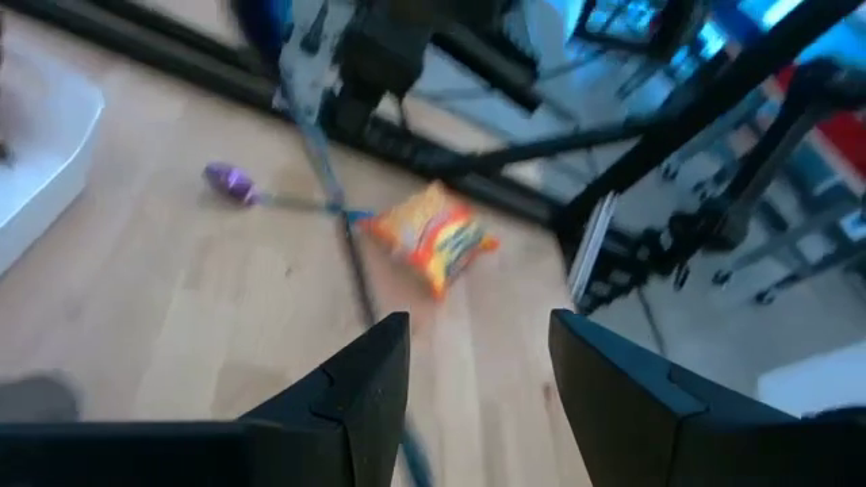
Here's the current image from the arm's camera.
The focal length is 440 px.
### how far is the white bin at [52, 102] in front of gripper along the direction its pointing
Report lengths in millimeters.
roughly 219 mm

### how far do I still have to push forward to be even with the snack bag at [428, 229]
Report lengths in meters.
roughly 0.354 m

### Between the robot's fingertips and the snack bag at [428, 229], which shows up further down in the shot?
the robot's fingertips

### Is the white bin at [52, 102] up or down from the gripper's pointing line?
up

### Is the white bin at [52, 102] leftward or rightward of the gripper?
left

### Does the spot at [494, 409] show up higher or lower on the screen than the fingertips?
lower

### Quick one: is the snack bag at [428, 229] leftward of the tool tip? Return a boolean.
true

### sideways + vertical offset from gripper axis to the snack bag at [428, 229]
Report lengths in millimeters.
left: 21 mm / down: 87 mm

